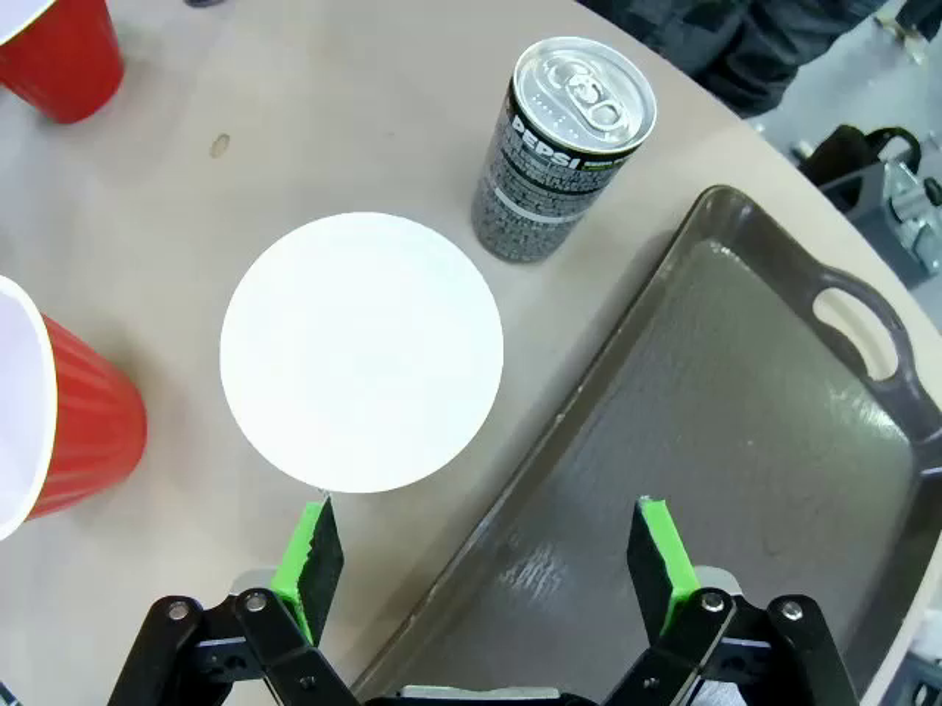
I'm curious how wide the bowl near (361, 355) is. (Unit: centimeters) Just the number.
11.3
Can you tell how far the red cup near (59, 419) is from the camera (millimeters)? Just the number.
137
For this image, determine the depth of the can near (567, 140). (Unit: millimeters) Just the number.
162
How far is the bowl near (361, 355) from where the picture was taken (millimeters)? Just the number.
213
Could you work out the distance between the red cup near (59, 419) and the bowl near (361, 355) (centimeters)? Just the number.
12.0
